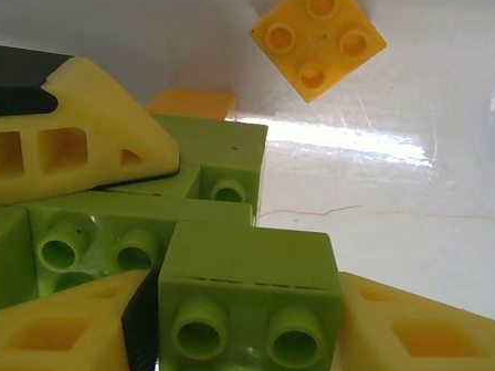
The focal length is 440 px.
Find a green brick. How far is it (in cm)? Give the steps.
Pixel: (250, 295)
Opposite edges: (159, 310), (340, 310)
Size in pixels = 340 − 159 = 181 px
Real size ≈ 3.1 cm
Distance = focal length × real size / size in pixels = 440 × 3.1 / 181 = 7.5 cm
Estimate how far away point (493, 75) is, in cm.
17.0
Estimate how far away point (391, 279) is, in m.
0.218
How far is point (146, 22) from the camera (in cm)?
18.1
